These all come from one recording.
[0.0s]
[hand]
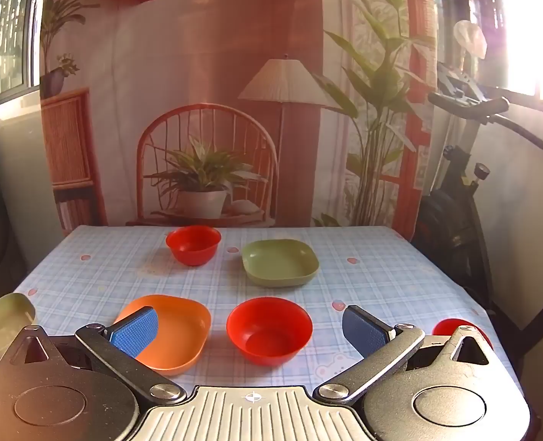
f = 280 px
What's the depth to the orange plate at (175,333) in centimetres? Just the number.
39
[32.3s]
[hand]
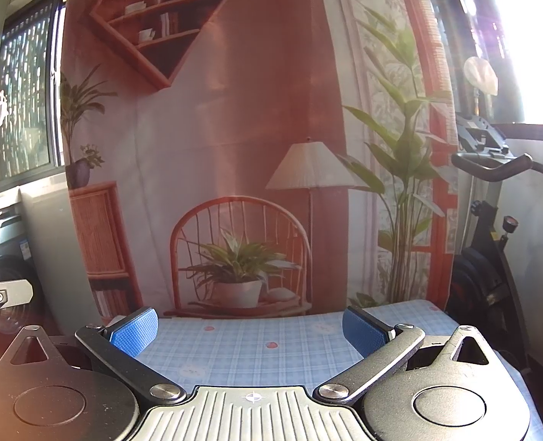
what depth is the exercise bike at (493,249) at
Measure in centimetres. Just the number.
73
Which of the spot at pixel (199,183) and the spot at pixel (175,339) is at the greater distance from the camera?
spot at pixel (199,183)
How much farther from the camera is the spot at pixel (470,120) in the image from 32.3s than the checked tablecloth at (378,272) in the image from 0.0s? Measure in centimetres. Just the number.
19
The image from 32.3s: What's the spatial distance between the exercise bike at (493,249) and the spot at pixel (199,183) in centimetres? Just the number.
96
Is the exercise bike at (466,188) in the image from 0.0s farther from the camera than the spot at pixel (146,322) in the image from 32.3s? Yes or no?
Yes.
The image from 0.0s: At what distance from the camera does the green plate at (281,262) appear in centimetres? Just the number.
59
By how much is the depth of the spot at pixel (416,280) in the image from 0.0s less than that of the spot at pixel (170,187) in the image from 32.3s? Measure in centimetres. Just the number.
20
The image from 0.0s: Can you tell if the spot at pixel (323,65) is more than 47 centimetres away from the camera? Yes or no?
Yes.
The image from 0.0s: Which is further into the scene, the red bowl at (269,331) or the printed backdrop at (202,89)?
printed backdrop
